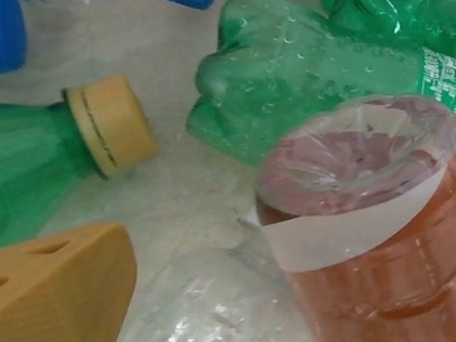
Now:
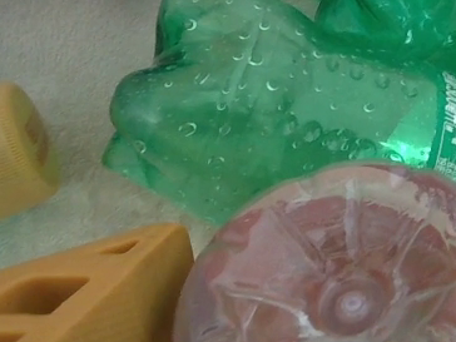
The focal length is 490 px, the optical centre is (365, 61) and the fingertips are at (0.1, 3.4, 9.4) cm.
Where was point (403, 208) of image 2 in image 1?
[393, 117]
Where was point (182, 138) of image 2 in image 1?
[244, 93]
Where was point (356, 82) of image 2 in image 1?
[358, 53]
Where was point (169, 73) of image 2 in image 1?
[233, 52]
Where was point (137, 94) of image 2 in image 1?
[213, 66]
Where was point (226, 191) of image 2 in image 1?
[275, 129]
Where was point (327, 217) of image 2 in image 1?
[344, 129]
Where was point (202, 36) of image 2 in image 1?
[251, 29]
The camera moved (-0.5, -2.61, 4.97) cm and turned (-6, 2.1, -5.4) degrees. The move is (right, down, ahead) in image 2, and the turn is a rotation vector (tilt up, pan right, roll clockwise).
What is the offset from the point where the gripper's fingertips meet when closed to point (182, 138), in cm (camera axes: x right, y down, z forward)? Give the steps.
Match in image 1: (244, 93)
Lens distortion: small
With the camera's turn undone = (244, 93) rotated by (6, -2.1, 5.4) degrees = (225, 29)
Disparity in y = 29 − 138 = -109 px
Pixels from centre = 29 − 61 = -32 px
Depth = (focal length × move down − pixels from centre × move ahead) ÷ disparity = (490 × (-2.61) − (-32) × 4.97) ÷ (-109) = (-1278.9 − (-159.04)) ÷ (-109) = -1119.86 ÷ (-109) = 10.3 cm
Right of the camera = (x − centre x) × depth ÷ focal length = (182 − 365) × 10.3 ÷ 490 = -3.8 cm
Down from the camera = (y − centre y) × depth ÷ focal length = (138 − 61) × 10.3 ÷ 490 = 1.6 cm
From the fingertips = (right, down, depth) − fingertips = (-3.8, 1.6, 10.3) − (0.1, 3.4, 9.4) = (-3.9, -1.8, 0.9) cm
Would the fingertips close on that exact spot? no
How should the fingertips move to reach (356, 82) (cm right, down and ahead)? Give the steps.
Match in image 1: (358, 53)
Lens distortion: small
With the camera's turn undone = (358, 53) rotated by (6, -2.1, 5.4) degrees = (343, 0)
Disparity in y = 0 − 82 = -82 px
Pixels from centre = 0 − 61 = -61 px
Depth = (focal length × move down − pixels from centre × move ahead) ÷ disparity = (490 × (-2.61) − (-61) × 4.97) ÷ (-82) = (-1278.9 − (-303.17)) ÷ (-82) = -975.73 ÷ (-82) = 11.9 cm
Right of the camera = (x − centre x) × depth ÷ focal length = (356 − 365) × 11.9 ÷ 490 = -0.2 cm
Down from the camera = (y − centre y) × depth ÷ focal length = (82 − 61) × 11.9 ÷ 490 = 0.5 cm
From the fingertips = (right, down, depth) − fingertips = (-0.2, 0.5, 11.9) − (0.1, 3.4, 9.4) = (-0.3, -2.9, 2.5) cm
Would the fingertips close on that exact spot? no
